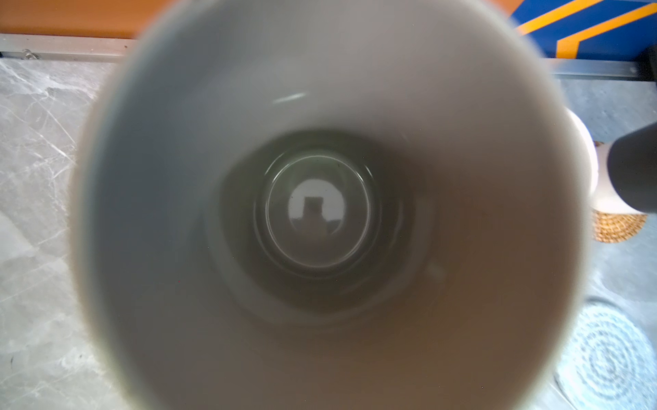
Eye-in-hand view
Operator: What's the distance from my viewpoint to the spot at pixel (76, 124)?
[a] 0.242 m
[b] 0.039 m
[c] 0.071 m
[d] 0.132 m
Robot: [a]
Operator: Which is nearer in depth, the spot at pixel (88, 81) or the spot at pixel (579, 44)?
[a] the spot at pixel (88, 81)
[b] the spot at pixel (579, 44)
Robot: [a]
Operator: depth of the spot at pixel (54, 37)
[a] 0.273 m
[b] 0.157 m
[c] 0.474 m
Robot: [a]
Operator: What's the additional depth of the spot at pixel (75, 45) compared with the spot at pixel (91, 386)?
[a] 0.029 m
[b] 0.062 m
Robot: [b]
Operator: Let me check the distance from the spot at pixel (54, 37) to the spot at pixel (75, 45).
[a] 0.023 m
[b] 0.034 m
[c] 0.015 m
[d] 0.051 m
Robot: [b]
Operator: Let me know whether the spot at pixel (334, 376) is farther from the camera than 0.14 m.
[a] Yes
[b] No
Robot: [b]
